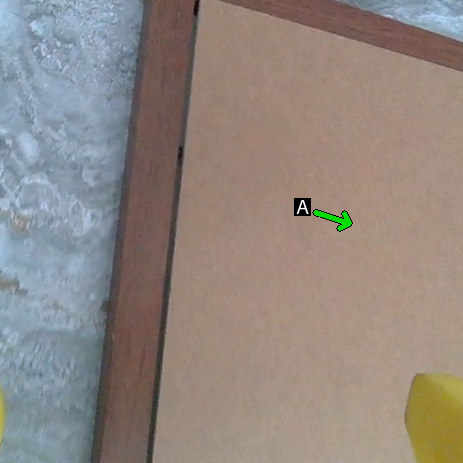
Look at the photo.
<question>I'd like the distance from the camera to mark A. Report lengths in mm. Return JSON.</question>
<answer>{"value_mm": 183}</answer>
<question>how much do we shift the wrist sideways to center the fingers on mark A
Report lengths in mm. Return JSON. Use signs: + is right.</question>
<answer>{"right_mm": 56}</answer>
